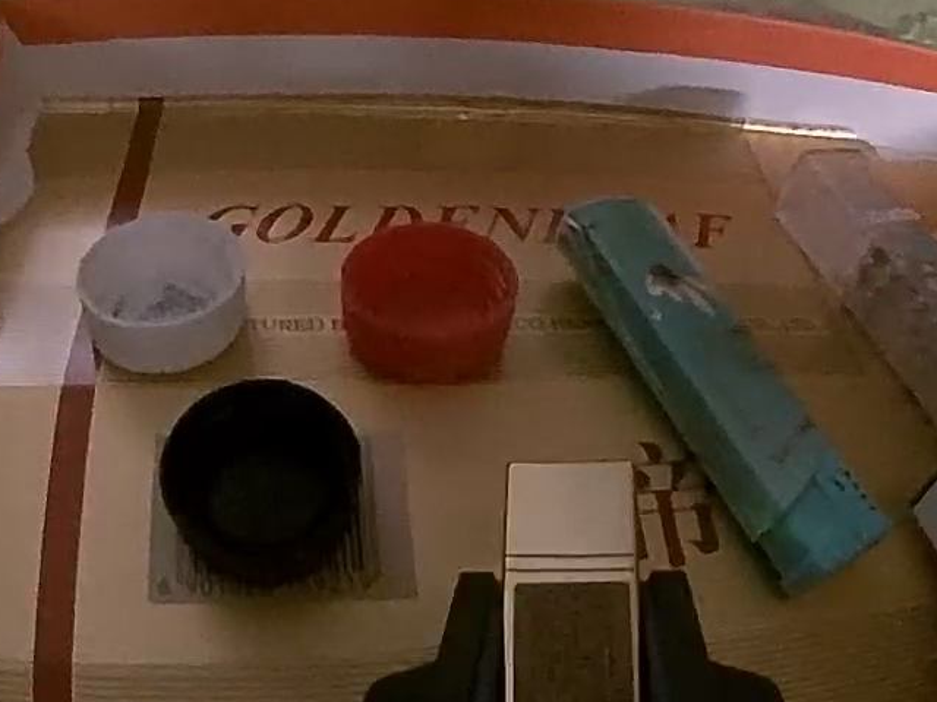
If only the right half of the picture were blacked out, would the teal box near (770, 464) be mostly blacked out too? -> yes
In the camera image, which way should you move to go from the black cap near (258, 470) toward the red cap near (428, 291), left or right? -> right
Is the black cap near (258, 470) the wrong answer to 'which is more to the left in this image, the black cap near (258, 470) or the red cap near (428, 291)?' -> no
